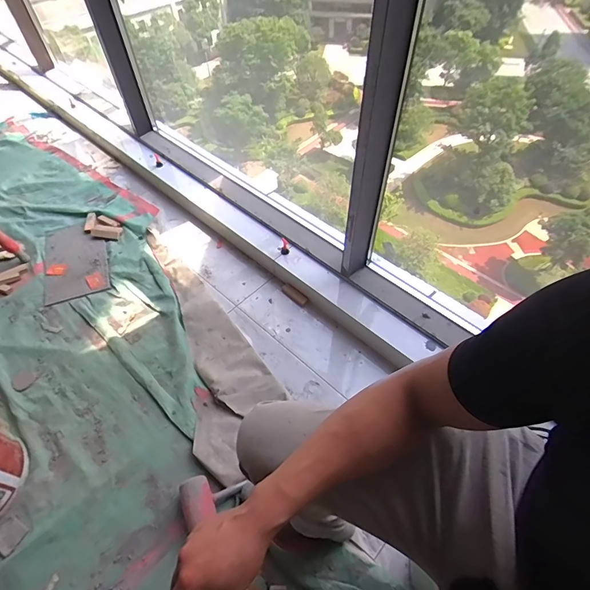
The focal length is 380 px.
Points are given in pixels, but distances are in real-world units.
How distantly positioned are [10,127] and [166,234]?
1.369 metres

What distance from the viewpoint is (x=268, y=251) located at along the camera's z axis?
1.389 metres

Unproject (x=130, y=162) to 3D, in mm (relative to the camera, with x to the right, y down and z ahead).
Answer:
(-815, -656, 1858)

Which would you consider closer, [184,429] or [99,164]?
[184,429]

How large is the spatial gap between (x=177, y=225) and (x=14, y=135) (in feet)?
4.149

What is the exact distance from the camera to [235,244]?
4.942 feet

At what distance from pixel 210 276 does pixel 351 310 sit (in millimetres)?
545

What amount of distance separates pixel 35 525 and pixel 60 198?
4.392 feet

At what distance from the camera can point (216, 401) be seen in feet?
3.671

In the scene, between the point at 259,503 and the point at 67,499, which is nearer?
the point at 259,503

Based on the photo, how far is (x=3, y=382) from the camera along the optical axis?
1167 mm

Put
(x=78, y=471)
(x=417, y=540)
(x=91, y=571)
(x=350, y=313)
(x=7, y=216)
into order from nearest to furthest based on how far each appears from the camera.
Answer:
(x=417, y=540)
(x=91, y=571)
(x=78, y=471)
(x=350, y=313)
(x=7, y=216)

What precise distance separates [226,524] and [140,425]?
29.07 inches

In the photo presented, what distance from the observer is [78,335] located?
50.12 inches

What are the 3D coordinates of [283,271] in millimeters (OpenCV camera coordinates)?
(-43, -86, 1370)

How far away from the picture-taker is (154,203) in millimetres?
1678

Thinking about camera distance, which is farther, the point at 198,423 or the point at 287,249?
the point at 287,249

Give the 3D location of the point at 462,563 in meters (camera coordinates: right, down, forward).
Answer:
(0.214, 0.344, 0.482)

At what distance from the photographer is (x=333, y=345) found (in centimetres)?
125.4

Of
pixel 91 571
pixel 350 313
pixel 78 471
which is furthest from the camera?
pixel 350 313

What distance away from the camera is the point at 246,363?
1206 millimetres

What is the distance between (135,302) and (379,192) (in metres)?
0.914

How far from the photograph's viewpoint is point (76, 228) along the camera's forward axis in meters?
1.589
